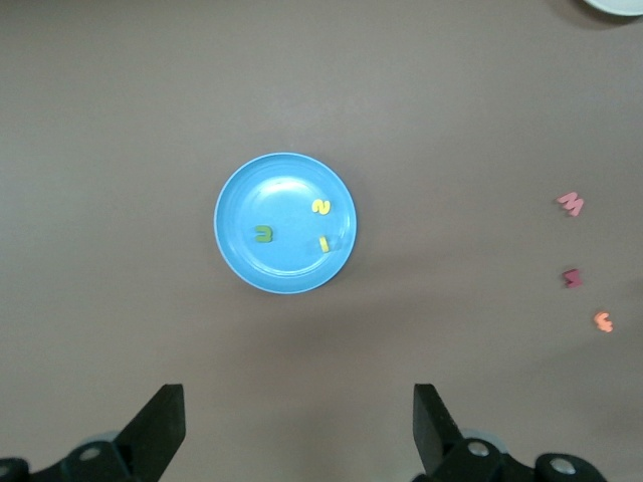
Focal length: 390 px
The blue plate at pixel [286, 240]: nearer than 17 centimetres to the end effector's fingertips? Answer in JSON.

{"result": false}

